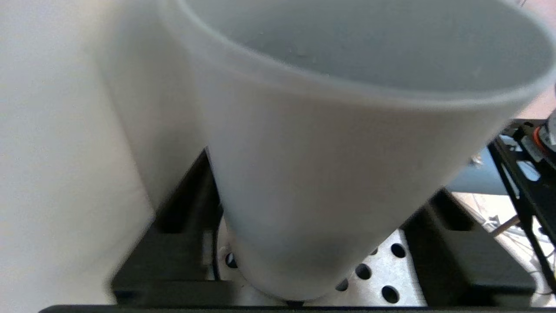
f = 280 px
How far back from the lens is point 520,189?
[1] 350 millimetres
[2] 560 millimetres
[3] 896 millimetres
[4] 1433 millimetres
1
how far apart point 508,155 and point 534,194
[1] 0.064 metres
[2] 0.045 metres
1
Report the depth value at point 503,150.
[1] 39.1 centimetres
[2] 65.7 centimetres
1
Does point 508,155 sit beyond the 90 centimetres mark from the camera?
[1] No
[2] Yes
1
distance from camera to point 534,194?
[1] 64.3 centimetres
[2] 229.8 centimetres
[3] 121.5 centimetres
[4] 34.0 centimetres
4
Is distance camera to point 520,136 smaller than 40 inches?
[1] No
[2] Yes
2
